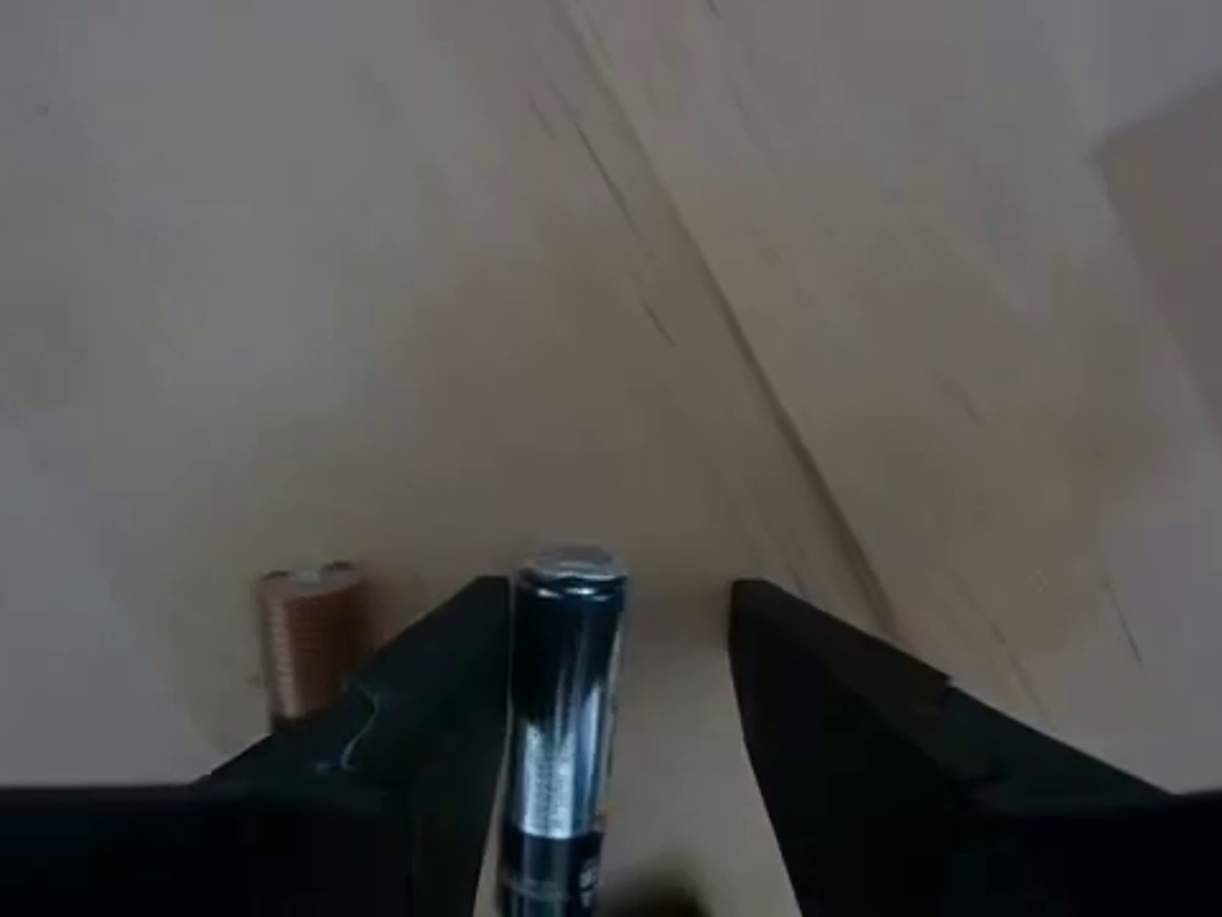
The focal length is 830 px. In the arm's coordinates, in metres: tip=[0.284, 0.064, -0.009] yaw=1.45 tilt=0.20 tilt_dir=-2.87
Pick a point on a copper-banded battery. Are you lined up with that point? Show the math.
Copper-banded battery: pixel (309, 635)
Going straight down, the gripper lands at: (625, 602)
Offset right in the image ≈ -0.040 m
Offset up in the image ≈ -0.003 m
Image right, in the arm's axes = (cos(yaw), sin(yaw)) = (cos(1.45), sin(1.45)) = (0.121, 0.993)
Image up, in the arm's axes = (-sin(yaw), cos(yaw)) = (-0.993, 0.121)
Move = offset right × image right + offset up × image up = -0.040 × (0.121, 0.993) + (-0.003) × (-0.993, 0.121) = (-0.002, -0.040) m
Goal = tip + move = (0.284, 0.064) + (-0.002, -0.040) = (0.282, 0.024) m
Length of the move = √((-0.002)² + (-0.040)²) = 0.040 m
Lined up (within 0.02 m)? 0.040 ≥ 0.02, so no
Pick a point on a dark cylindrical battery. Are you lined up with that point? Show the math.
Dark cylindrical battery: pixel (563, 701)
Going straight down, the gripper lands at: (625, 602)
Offset right in the image ≈ -0.007 m
Offset up in the image ≈ -0.007 m
Image right, in the arm's axes = (cos(yaw), sin(yaw)) = (cos(1.45), sin(1.45)) = (0.121, 0.993)
Image up, in the arm's axes = (-sin(yaw), cos(yaw)) = (-0.993, 0.121)
Move = offset right × image right + offset up × image up = -0.007 × (0.121, 0.993) + (-0.007) × (-0.993, 0.121) = (0.006, -0.008) m
Goal = tip + move = (0.284, 0.064) + (0.006, -0.008) = (0.290, 0.056) m
Length of the move = √(0.006² + (-0.008)²) = 0.010 m
Lined up (within 0.02 m)? 0.010 < 0.02, so yes
